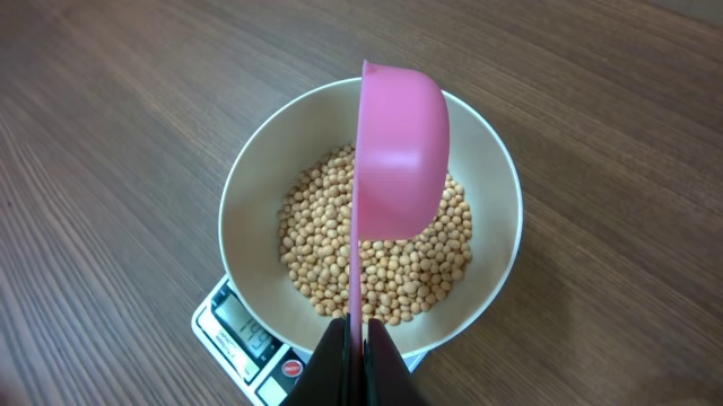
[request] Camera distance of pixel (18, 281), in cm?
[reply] Looking through the camera, pixel (18, 281) is about 34.2 cm away.
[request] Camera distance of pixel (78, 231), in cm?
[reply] Looking through the camera, pixel (78, 231) is about 35.1 cm away.
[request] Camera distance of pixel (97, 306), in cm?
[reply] Looking through the camera, pixel (97, 306) is about 31.8 cm away.
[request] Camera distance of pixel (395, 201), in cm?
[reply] Looking through the camera, pixel (395, 201) is about 10.9 cm away.
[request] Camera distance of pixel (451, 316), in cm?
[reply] Looking through the camera, pixel (451, 316) is about 19.4 cm away.
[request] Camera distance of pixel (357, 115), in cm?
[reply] Looking through the camera, pixel (357, 115) is about 25.3 cm away.
